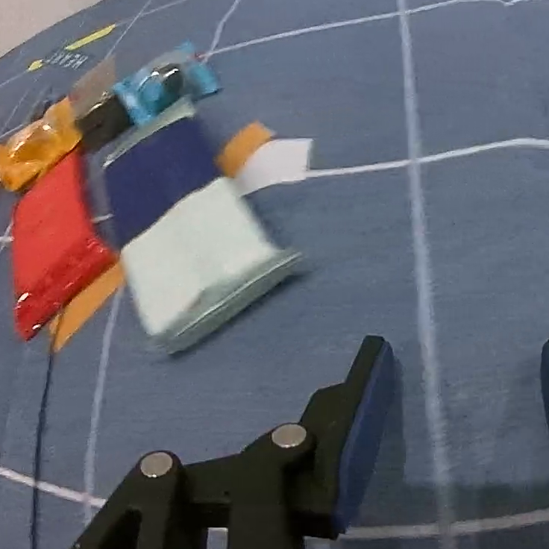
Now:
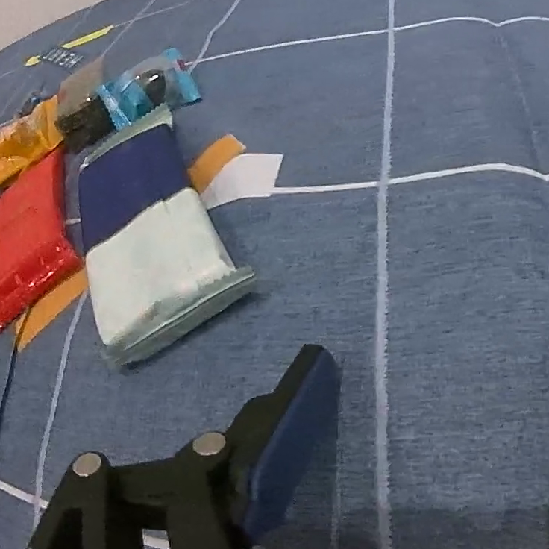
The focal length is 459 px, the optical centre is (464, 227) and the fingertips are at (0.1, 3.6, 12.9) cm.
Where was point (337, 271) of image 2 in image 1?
[378, 248]
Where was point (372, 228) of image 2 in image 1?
[408, 205]
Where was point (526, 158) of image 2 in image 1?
out of view
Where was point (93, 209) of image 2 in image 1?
[125, 203]
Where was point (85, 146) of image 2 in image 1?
[104, 144]
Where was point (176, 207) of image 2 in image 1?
[213, 195]
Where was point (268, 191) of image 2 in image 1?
[301, 175]
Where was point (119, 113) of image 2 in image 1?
[139, 109]
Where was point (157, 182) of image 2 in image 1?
[190, 172]
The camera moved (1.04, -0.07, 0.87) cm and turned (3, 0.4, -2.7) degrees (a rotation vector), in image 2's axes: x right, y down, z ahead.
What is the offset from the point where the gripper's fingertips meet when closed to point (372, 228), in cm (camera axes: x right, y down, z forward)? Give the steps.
In image 1: (408, 205)
Lens distortion: small
Without the rotation = (408, 205) rotated by (-3, -0.4, 2.7) degrees = (405, 226)
Shift in x = 405 - 372 = 33 px
Pixels from centre = 405 - 464 = -59 px
Depth = (focal length · move right - pixels from centre · move ahead) / shift = (459 · 1.04 - (-59) · 0.87) / 33 = (477.36 - (-51.33)) / 33 = 528.69 / 33 = 16.0 cm
Right of the camera = (x - centre x) · depth / focal length = (372 - 464) · 16.0 / 459 = -3.2 cm
Down from the camera = (y - centre y) · depth / focal length = (228 - 227) · 16.0 / 459 = 0.0 cm
From the fingertips = (right, down, depth) - fingertips = (-3.2, 0.0, 16.0) - (0.1, 3.6, 12.9) = (-3.3, -3.6, 3.1) cm
Would the fingertips close on that exact spot? no
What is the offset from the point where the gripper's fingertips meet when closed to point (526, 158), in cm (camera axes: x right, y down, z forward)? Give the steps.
In image 1: out of view, so can't triangulate
Depth ≈ 17.4 cm
Right of the camera = (x - centre x) · depth / focal length = (526 - 464) · 17.4 / 459 = 2.4 cm
Down from the camera = (y - centre y) · depth / focal length = (158 - 227) · 17.4 / 459 = -2.6 cm
From the fingertips = (right, down, depth) - fingertips = (2.4, -2.6, 17.4) - (0.1, 3.6, 12.9) = (2.3, -6.2, 4.5) cm
Would the fingertips close on that exact spot? no
